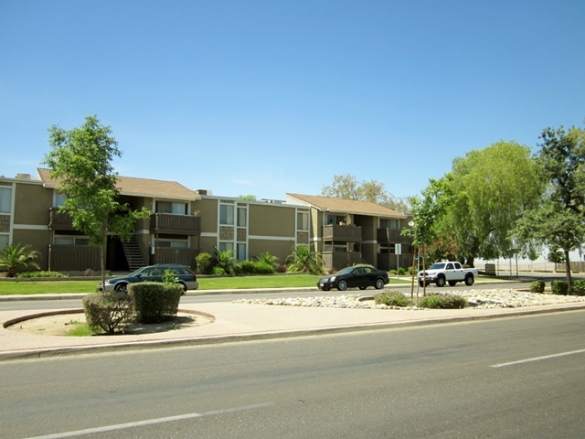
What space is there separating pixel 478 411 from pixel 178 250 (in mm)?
33283

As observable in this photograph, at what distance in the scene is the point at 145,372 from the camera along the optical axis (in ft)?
26.4

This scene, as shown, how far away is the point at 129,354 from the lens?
9.59 meters

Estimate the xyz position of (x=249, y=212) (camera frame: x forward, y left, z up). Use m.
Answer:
(43.38, 3.62, 0.57)

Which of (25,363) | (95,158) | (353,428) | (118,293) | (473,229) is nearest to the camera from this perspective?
(353,428)

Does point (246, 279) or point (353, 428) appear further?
point (246, 279)

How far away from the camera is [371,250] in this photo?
5066cm

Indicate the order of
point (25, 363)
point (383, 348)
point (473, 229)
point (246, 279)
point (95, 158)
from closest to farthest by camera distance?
point (25, 363), point (383, 348), point (95, 158), point (246, 279), point (473, 229)

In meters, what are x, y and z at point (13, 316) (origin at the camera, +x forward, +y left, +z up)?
(13.70, 7.35, -2.56)

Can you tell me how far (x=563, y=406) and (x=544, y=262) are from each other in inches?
2998

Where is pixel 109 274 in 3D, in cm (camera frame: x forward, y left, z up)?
(3306, 1164, -351)

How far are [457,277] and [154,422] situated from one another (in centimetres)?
3295

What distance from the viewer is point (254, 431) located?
17.6ft

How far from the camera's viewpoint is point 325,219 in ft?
157

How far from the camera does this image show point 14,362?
8.77 meters

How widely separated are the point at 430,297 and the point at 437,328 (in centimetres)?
462

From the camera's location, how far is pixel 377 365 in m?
8.70

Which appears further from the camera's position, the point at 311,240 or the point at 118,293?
the point at 311,240

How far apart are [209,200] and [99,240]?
2600cm

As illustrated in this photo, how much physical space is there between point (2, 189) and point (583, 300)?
33326 millimetres

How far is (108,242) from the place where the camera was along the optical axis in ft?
129

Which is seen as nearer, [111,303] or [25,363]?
[25,363]

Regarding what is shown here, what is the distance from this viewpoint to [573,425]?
569cm
